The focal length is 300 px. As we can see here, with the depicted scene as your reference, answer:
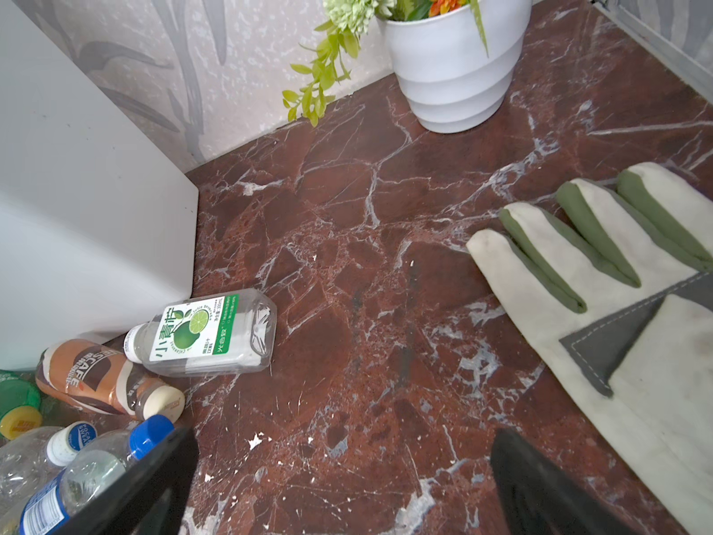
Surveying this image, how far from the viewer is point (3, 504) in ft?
0.816

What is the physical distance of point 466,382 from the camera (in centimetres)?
21.7

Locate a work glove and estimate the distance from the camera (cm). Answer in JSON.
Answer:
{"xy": [641, 324], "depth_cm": 19.2}

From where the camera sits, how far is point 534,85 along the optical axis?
31.9cm

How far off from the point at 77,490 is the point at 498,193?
0.410 metres

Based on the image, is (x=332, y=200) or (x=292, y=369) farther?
(x=332, y=200)

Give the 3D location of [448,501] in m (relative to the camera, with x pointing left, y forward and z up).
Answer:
(-0.057, 0.190, -0.137)

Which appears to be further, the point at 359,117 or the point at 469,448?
the point at 359,117

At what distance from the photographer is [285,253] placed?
332 mm

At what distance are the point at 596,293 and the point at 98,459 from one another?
1.256 ft

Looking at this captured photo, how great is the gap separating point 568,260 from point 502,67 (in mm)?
165

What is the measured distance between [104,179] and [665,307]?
453mm

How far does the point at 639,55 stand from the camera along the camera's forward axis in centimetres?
29.2

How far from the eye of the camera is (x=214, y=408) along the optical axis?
0.274 metres

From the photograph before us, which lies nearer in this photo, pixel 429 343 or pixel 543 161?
pixel 429 343

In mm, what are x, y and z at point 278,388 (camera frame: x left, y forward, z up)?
(70, 262, -101)

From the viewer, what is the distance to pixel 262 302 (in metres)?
0.275

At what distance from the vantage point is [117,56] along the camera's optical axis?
393 millimetres
